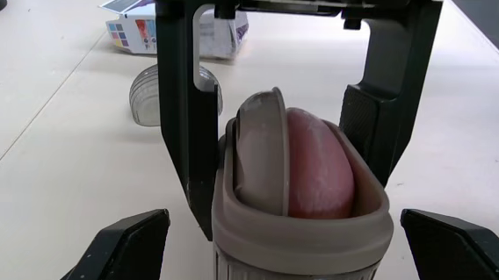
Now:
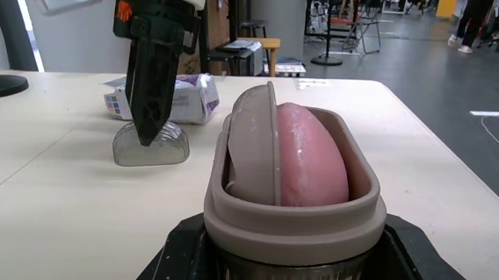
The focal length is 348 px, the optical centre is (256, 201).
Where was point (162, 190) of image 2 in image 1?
hidden
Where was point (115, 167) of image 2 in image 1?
[134, 126]
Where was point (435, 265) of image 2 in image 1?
on the gripper
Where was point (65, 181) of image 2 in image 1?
[79, 147]
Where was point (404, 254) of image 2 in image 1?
on the gripper
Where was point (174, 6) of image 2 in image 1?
out of view
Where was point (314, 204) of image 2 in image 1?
moved
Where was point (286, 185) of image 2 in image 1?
moved
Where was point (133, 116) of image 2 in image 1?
[157, 67]
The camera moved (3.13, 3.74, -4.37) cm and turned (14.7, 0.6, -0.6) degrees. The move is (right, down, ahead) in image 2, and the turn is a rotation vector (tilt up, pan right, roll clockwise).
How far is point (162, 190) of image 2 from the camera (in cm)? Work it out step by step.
Same point in image 1: hidden, so can't triangulate
Depth ≈ 25.6 cm
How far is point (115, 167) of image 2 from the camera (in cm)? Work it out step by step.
Same point in image 1: (134, 126)
Lens distortion: small
With the camera's turn undone = (134, 126) rotated by (-14.7, -0.6, 0.6) degrees = (133, 215)
Parallax in y = 215 − 167 = 48 px
Pixels from centre = 215 − 201 = 14 px
Depth = (focal length × move down − pixels from centre × move ahead) ÷ parallax = (348 × 3.74 − 14 × (-4.37)) ÷ 48 = (1301.52 − (-61.18)) ÷ 48 = 1362.7 ÷ 48 = 28.4 cm
